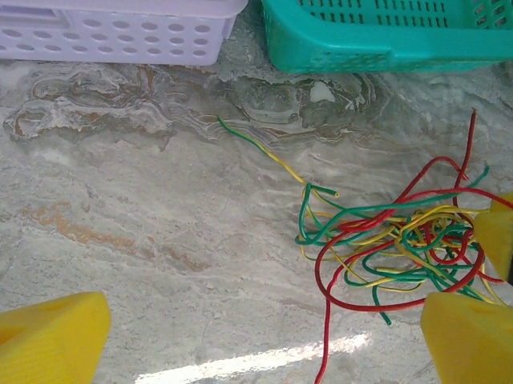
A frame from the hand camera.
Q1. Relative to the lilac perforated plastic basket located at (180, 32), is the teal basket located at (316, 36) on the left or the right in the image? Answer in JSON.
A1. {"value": "right"}

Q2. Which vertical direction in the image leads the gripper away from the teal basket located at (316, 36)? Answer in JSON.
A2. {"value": "down"}

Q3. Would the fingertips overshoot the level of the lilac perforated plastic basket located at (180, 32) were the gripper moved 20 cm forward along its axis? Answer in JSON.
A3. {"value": true}

